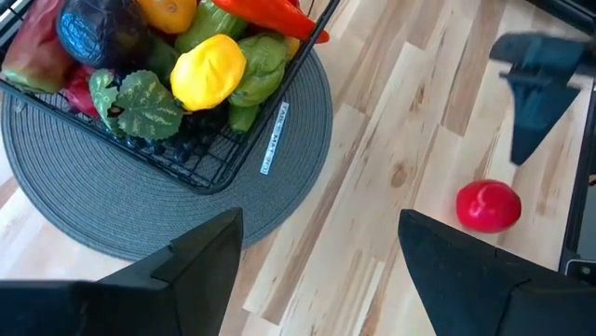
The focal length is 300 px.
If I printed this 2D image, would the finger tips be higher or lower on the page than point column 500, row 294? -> higher
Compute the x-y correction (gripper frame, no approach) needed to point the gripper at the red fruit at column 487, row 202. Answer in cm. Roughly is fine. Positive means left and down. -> -21, 10
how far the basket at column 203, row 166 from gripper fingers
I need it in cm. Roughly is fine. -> 26
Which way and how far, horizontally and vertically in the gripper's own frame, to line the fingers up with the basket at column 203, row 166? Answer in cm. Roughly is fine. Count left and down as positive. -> 12, 6
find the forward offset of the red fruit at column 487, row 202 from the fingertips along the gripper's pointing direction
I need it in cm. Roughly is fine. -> 22
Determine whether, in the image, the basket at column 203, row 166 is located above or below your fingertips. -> above
